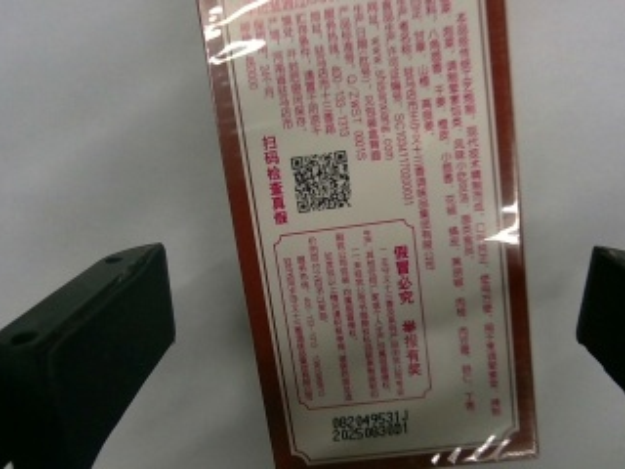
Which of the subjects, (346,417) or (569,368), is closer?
(346,417)

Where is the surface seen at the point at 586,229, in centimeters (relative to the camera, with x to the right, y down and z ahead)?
(7.2, -0.1, 10.6)

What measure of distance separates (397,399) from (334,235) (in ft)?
0.124

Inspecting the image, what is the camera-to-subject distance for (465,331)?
3.41 inches

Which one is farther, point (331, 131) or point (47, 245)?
point (47, 245)

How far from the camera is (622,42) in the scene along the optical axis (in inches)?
3.89

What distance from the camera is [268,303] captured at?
0.295ft

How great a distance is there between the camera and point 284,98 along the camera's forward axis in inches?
3.35

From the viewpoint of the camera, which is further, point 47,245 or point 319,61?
point 47,245

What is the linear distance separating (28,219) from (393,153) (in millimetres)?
101

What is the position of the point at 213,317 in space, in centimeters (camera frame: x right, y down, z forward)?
(-2.7, 2.3, 11.9)

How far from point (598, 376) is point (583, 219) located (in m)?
0.044

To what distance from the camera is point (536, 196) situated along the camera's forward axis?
0.348 feet

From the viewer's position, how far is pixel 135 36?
10.9cm

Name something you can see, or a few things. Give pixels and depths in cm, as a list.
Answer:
- box (360, 196): 8.5 cm

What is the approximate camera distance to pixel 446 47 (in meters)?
0.081

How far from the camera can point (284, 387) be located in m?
0.092

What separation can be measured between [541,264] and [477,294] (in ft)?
0.117
